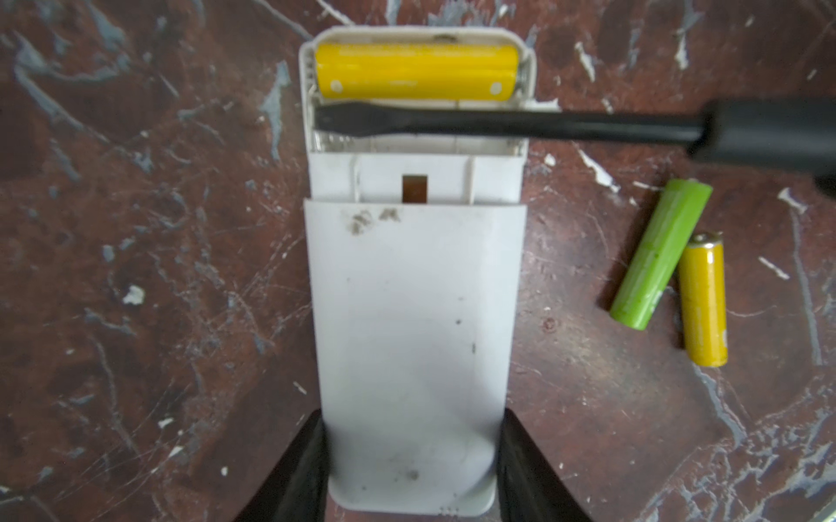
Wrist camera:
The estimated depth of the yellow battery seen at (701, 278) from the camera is 3.6 in.
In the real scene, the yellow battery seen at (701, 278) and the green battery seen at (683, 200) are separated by 1.0 in, point to point.
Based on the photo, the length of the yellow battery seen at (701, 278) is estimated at 1.7 in.
